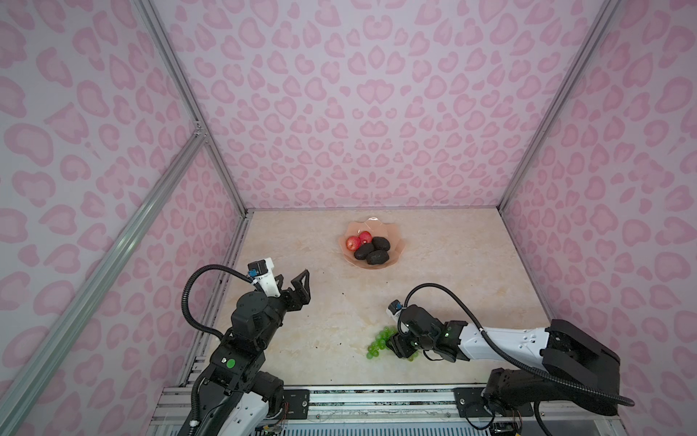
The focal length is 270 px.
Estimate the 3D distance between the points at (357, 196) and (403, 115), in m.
0.400
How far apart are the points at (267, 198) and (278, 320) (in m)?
0.759
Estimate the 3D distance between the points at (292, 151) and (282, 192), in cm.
21.8
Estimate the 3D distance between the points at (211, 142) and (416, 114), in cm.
74.1
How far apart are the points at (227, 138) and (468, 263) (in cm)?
102.0
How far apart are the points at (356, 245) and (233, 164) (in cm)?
59.0
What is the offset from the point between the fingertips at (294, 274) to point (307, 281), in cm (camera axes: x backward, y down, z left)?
3.6, 1.4, -4.1
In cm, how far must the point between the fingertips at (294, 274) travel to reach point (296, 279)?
9.6
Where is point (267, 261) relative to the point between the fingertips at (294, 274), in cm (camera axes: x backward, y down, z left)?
10.2, -4.5, 3.8
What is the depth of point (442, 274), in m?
1.020
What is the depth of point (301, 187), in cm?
117.9
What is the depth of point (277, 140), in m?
1.010
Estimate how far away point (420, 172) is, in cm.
112.9
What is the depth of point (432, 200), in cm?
124.5
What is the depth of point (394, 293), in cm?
97.0
